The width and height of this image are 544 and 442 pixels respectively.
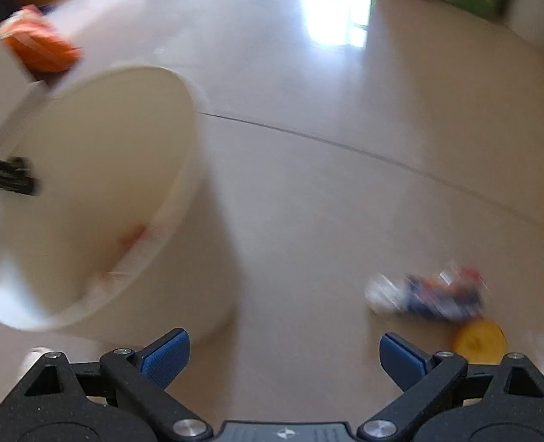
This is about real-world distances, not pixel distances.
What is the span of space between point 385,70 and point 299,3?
377mm

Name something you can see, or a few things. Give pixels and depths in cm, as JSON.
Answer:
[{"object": "yellow round lid", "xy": [480, 342], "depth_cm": 32.5}]

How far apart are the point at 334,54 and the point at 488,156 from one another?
377 millimetres

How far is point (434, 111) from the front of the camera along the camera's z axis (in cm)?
53.3

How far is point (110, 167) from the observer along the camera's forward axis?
34.1 cm

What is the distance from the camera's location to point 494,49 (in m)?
0.644

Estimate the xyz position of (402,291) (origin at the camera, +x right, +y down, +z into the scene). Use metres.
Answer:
(0.161, 0.084, 0.367)

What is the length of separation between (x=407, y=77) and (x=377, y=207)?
33.5 centimetres

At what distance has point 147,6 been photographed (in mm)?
888

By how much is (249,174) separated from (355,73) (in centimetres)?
32.0

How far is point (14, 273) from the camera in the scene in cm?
22.8

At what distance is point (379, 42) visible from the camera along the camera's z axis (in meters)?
0.644

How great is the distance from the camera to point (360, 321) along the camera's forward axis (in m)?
0.380

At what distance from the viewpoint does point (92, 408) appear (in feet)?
0.177

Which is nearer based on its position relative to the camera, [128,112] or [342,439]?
[342,439]

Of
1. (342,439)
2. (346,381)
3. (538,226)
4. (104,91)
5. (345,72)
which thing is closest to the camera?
(342,439)

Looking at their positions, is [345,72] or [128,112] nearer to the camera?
[128,112]

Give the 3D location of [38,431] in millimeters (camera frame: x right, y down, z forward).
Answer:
(-49, 41, 42)
